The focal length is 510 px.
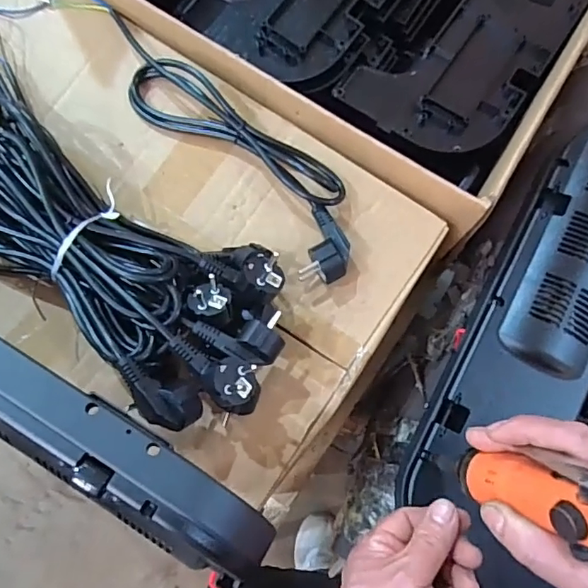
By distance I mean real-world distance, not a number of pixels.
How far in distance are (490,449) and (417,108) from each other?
0.359 metres

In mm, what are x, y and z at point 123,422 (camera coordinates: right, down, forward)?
(-115, 87, 344)

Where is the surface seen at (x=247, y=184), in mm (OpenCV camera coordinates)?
(-46, -107, 503)

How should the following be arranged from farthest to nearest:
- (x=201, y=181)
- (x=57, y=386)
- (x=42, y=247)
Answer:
1. (x=201, y=181)
2. (x=42, y=247)
3. (x=57, y=386)

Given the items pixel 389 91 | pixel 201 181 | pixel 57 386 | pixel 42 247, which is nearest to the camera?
pixel 57 386

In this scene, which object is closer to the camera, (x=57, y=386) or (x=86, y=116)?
(x=57, y=386)

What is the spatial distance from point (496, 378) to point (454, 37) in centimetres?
37.1

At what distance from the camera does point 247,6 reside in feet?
1.802

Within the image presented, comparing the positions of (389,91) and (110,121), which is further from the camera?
(389,91)

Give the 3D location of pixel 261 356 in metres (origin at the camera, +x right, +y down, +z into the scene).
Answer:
(-0.026, 0.050, 0.406)

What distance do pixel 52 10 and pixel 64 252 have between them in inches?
11.43

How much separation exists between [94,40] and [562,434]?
0.544 meters

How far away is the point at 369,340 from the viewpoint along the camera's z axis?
0.464 metres

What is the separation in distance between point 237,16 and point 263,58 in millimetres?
53

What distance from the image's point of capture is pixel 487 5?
58.3 cm

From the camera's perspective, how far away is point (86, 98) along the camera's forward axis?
52.2 cm

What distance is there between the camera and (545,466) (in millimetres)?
299

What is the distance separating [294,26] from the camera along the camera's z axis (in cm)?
54.9

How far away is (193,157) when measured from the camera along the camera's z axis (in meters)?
0.510

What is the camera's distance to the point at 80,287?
42.0cm

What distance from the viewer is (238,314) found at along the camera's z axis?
17.71 inches

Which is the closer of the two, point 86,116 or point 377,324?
point 377,324

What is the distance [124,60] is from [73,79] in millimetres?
56
